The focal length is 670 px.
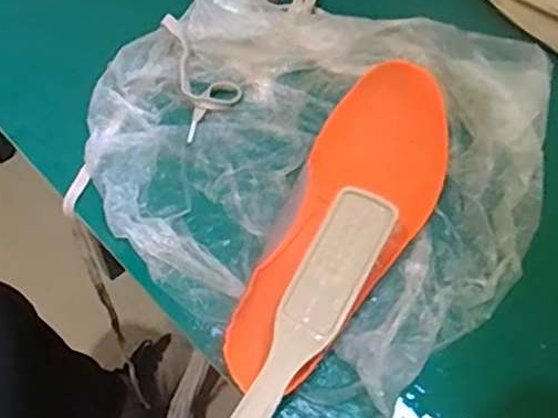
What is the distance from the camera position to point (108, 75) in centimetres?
48.4

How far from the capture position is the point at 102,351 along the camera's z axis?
3.707 ft

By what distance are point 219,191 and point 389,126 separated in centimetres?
12.5

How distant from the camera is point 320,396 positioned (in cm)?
39.6

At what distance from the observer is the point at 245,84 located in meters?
0.51

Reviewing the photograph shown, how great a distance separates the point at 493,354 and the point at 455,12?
0.29 metres

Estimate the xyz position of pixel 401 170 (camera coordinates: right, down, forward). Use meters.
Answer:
(0.081, -0.026, 0.461)

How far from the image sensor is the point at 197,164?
18.72 inches

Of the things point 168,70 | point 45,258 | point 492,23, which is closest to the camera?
point 168,70

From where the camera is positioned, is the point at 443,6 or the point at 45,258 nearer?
the point at 443,6

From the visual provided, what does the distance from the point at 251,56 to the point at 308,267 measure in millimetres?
200

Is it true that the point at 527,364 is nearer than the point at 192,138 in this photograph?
Yes

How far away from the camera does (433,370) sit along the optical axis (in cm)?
40.8

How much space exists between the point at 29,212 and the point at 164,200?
0.95 meters

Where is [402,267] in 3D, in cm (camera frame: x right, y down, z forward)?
(7.8, 3.7, 43.6)

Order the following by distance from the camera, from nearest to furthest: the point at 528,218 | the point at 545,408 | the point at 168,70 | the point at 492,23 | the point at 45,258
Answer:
the point at 545,408 → the point at 528,218 → the point at 168,70 → the point at 492,23 → the point at 45,258

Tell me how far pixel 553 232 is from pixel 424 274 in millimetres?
96

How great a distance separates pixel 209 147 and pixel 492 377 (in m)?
0.24

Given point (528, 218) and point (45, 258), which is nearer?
point (528, 218)

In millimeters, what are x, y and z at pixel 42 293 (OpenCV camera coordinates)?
(-445, 160, 1226)

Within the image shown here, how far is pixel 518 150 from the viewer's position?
0.49 metres

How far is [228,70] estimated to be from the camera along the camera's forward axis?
52.2cm

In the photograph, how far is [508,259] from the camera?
0.44m
